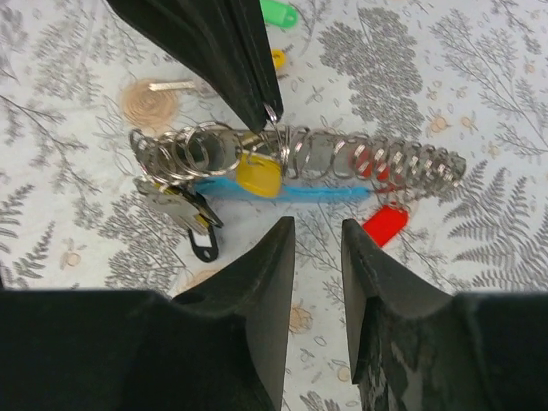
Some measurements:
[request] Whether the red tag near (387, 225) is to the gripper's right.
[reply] Yes
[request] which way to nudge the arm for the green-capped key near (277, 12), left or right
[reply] left
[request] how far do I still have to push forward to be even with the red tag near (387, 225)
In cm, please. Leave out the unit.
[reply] 7.5
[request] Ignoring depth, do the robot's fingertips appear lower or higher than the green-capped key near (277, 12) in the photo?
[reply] Lower
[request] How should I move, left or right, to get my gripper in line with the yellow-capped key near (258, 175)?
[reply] left
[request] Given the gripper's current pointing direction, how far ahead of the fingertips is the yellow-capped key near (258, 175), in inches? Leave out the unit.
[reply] 0.9
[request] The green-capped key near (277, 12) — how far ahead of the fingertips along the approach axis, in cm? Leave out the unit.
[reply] 22.7
